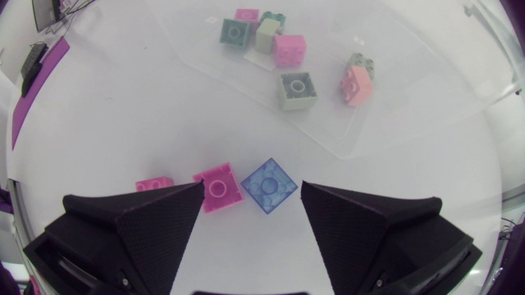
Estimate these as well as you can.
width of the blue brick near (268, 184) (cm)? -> Around 3.0 centimeters across.
